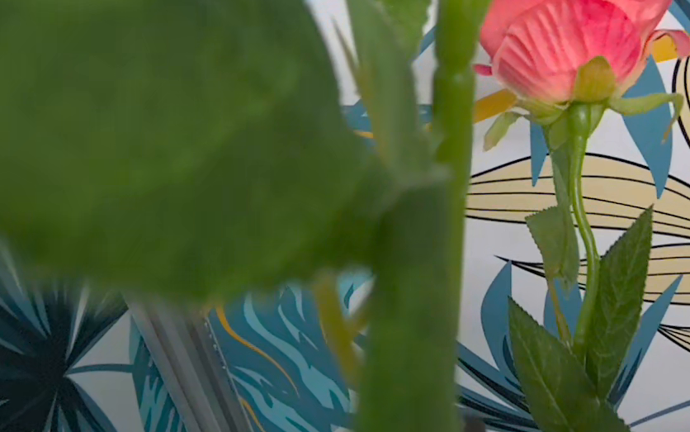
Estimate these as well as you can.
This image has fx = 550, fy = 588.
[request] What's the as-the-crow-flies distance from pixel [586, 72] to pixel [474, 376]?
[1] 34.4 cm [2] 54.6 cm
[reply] [1] 34.4 cm
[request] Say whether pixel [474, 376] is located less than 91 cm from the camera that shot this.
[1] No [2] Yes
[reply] [2] Yes
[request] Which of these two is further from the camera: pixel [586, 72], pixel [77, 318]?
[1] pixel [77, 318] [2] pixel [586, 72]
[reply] [1] pixel [77, 318]
